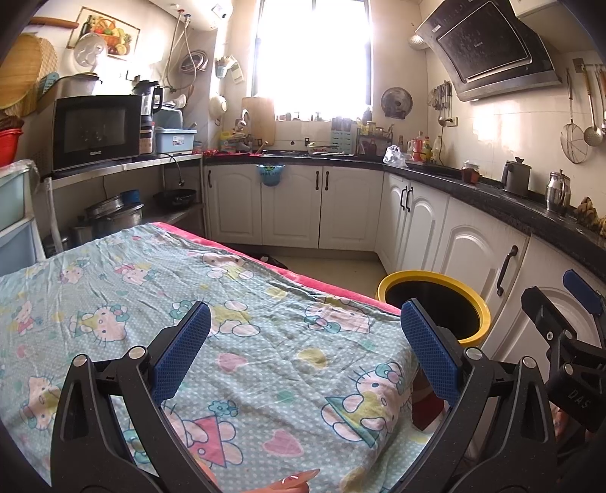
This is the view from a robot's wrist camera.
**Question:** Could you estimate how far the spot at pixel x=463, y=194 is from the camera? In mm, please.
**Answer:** 562 millimeters

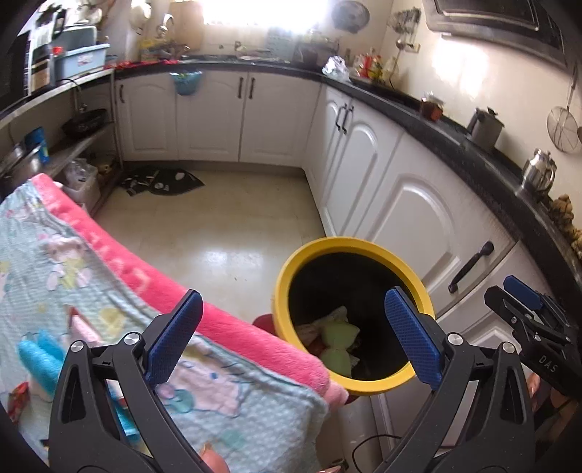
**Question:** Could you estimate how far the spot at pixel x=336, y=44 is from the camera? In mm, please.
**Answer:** 1206 millimeters

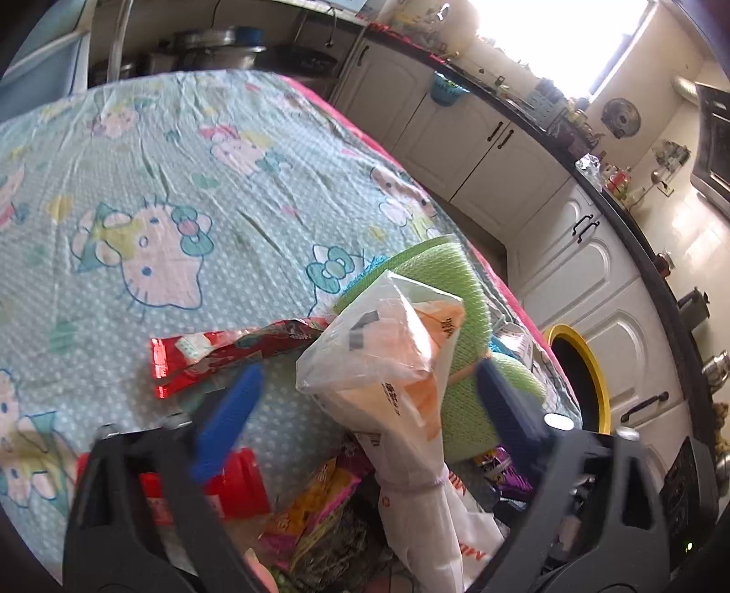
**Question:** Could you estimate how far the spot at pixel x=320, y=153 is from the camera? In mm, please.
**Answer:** 293 millimeters

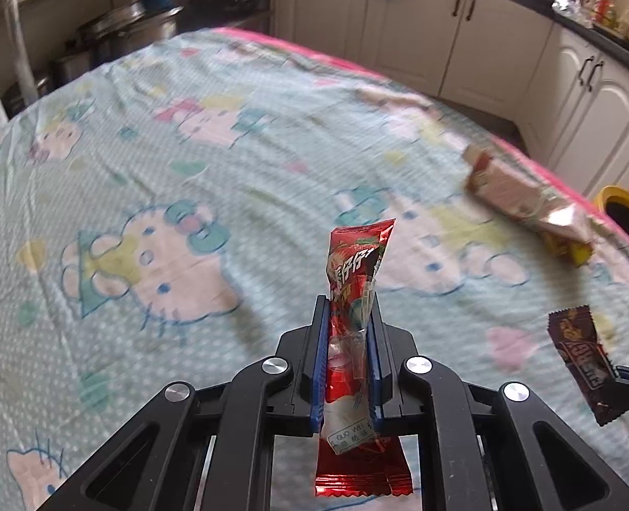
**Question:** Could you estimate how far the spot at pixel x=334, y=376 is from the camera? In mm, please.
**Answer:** 97 millimeters

